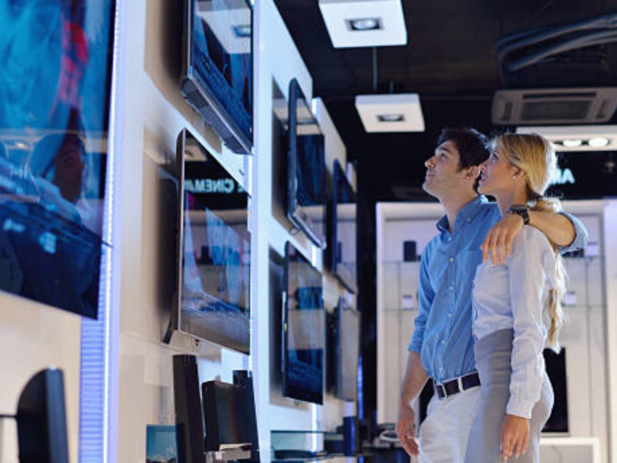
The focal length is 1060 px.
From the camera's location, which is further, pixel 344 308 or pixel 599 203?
pixel 599 203

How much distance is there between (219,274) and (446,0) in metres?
3.72

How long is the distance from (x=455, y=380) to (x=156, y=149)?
1025 mm

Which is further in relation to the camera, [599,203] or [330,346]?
[599,203]

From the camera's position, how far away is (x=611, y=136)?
687 cm

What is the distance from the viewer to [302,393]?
16.0ft

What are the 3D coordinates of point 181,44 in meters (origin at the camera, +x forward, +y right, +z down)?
(3.16, -0.38, -0.56)

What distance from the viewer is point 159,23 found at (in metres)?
3.00

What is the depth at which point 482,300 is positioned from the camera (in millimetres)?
2689

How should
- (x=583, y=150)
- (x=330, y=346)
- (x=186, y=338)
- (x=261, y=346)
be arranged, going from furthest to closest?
(x=583, y=150) → (x=330, y=346) → (x=261, y=346) → (x=186, y=338)

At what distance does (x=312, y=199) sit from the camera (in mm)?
5359

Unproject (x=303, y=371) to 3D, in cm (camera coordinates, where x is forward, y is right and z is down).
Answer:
(492, -2, 65)

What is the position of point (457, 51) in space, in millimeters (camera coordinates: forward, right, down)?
(7330, 1033, -1247)

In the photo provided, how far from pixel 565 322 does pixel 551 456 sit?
1.02m

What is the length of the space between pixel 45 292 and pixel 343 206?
4.85 meters

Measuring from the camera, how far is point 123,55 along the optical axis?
2669 millimetres

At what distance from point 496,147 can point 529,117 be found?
4.14m

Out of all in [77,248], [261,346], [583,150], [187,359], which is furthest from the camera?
[583,150]

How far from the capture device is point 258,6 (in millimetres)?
4401

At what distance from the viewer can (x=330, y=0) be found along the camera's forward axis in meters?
5.00

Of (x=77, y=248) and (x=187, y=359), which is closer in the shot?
(x=77, y=248)

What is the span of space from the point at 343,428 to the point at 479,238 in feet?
11.0

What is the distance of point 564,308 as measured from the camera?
8254 mm
